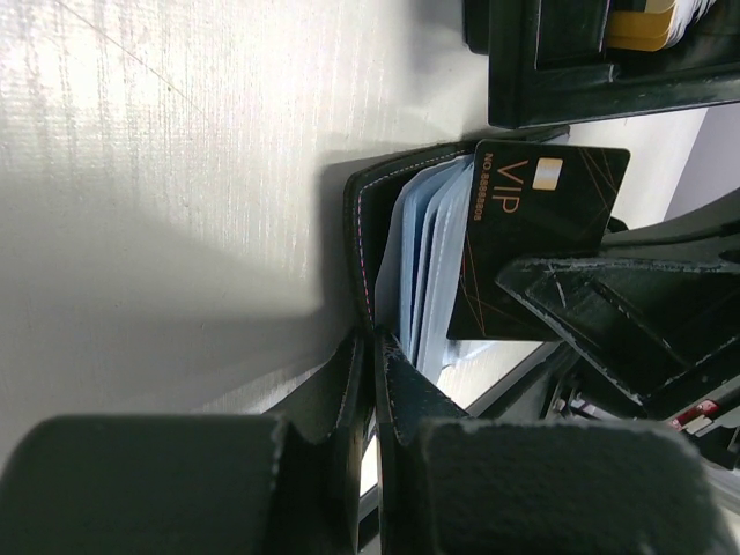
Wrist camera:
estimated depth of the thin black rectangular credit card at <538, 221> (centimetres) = 15.4
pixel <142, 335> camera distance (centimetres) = 8.7
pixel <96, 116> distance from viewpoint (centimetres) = 6.7
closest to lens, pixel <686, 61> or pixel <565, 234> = pixel <686, 61>
